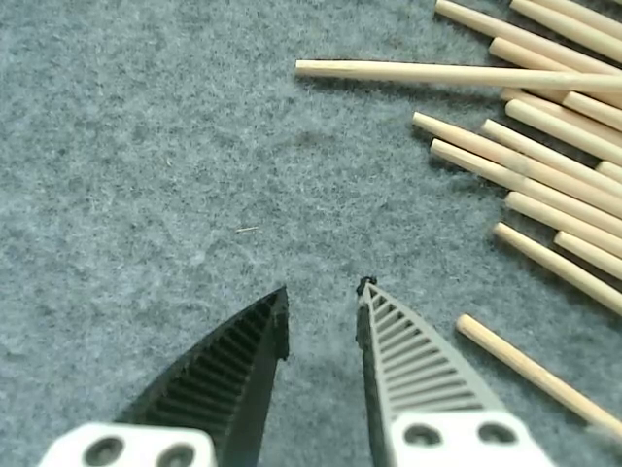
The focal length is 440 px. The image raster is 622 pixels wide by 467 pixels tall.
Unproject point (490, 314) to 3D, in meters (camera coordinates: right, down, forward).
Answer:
(0.056, 0.025, 0.138)

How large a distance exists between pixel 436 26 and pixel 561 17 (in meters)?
0.041

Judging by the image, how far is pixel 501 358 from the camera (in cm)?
13.3

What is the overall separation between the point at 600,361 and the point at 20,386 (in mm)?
183

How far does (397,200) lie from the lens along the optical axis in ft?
0.477

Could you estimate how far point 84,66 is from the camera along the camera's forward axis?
0.160 m

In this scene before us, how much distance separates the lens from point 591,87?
13.9cm

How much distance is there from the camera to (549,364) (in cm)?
13.5

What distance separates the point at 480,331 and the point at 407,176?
54 millimetres

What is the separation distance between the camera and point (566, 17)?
0.487 ft

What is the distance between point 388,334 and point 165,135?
0.105 meters

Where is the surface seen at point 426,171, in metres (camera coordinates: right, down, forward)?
(0.038, -0.021, 0.147)

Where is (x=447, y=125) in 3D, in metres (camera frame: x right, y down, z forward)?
(0.045, -0.035, 0.145)

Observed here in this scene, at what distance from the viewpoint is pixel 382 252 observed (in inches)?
5.63

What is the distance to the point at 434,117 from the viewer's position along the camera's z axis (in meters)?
0.150

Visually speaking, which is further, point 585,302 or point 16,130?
point 16,130

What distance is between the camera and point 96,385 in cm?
14.1

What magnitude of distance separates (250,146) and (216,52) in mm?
38

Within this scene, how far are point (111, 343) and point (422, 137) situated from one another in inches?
4.85
